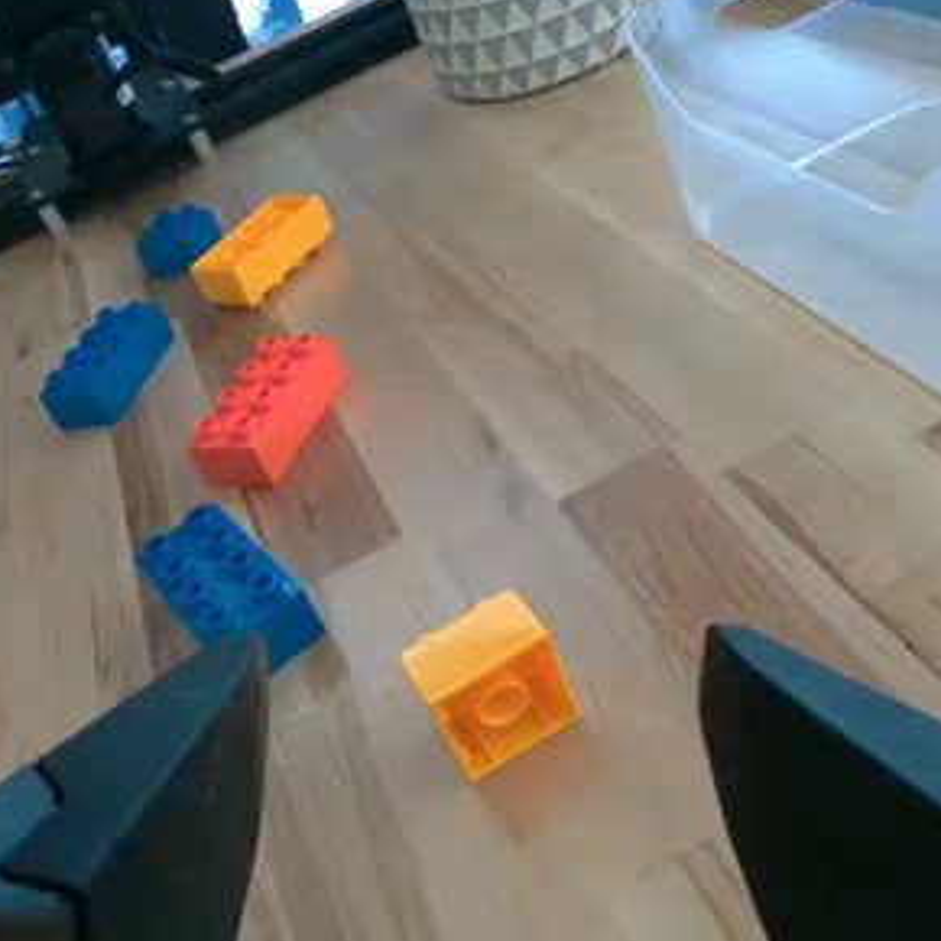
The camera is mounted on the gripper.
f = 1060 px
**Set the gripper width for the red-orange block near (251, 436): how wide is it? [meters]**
About 0.035 meters.

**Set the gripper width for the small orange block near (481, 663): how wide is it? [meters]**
About 0.032 meters.

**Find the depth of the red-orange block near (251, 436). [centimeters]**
About 37.1 centimeters.

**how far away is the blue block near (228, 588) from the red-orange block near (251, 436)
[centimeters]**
About 7.6 centimeters.

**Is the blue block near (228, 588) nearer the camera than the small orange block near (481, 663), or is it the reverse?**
The small orange block.

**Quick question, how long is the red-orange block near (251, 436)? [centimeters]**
About 7.0 centimeters.

